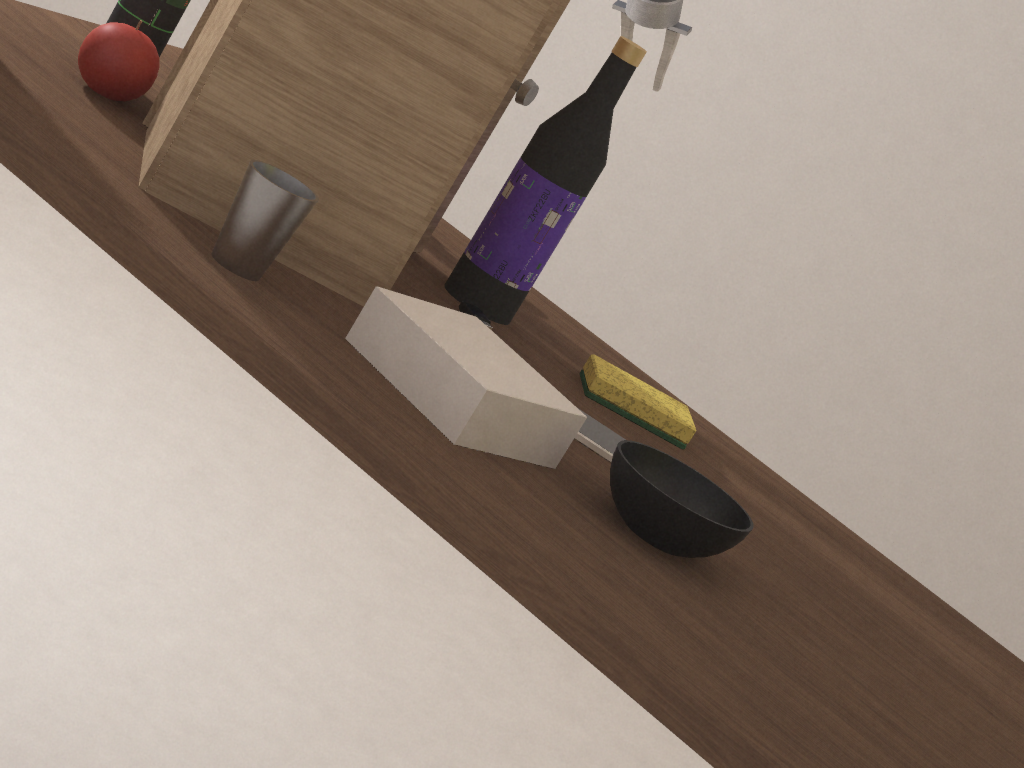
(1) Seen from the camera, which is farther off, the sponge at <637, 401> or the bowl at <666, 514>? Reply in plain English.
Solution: The sponge lies farther out.
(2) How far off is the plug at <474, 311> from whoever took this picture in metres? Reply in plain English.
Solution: I'd say 2.36 meters.
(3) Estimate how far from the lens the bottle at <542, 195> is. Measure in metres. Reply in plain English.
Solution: Looks like 2.37 meters.
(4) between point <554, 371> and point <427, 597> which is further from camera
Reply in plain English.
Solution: The farther one is point <427, 597>.
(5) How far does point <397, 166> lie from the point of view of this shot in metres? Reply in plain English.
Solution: The camera is 2.15 meters from point <397, 166>.
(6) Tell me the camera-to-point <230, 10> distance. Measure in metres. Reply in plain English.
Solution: The camera is 2.14 meters from point <230, 10>.
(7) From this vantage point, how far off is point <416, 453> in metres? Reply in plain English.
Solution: 1.89 meters from the camera.
